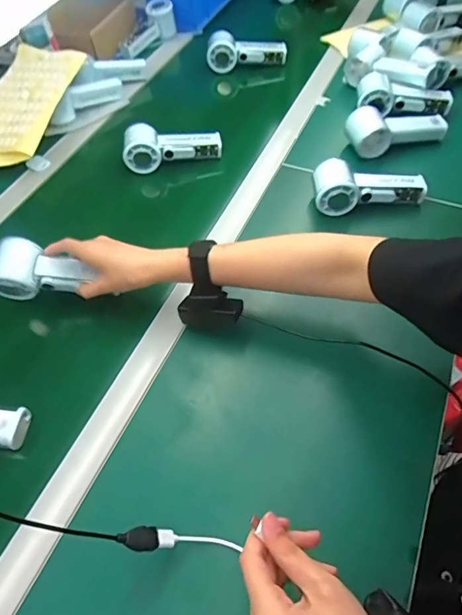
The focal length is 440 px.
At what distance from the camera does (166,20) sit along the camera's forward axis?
984 millimetres

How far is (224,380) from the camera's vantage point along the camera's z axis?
0.48m

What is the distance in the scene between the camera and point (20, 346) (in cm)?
59.1

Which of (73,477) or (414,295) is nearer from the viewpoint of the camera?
(414,295)

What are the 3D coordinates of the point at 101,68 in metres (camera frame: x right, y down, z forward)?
(-0.252, -0.466, 0.862)

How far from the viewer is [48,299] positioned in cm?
59.5

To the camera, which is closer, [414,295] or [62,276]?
[414,295]

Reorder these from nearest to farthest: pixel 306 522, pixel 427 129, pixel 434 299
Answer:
pixel 434 299
pixel 306 522
pixel 427 129

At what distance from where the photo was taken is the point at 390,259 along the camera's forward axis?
38.0cm

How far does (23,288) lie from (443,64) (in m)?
0.74

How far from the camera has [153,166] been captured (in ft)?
2.36

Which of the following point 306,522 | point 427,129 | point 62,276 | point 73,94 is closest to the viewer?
point 306,522

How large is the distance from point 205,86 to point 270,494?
1059 millimetres

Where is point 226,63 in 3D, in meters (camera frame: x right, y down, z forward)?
(-0.009, -0.501, 0.908)

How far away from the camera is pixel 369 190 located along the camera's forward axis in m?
0.61

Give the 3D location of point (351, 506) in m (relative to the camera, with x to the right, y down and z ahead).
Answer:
(0.114, 0.190, 0.420)

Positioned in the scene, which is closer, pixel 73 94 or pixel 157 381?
pixel 157 381

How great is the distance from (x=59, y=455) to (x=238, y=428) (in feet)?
0.97

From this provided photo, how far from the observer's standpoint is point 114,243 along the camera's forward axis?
0.51 m

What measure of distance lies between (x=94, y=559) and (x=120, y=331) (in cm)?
28.6

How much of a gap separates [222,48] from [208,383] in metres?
0.72

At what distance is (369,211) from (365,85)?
1.077ft

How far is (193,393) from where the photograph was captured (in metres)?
0.48
